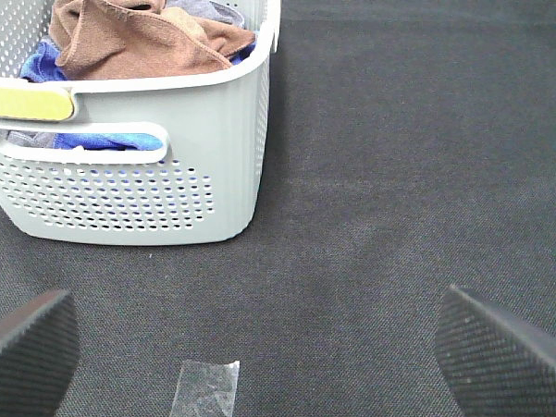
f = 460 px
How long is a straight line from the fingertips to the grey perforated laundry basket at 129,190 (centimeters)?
25.7 cm
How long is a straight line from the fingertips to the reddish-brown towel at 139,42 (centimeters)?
40.6 cm
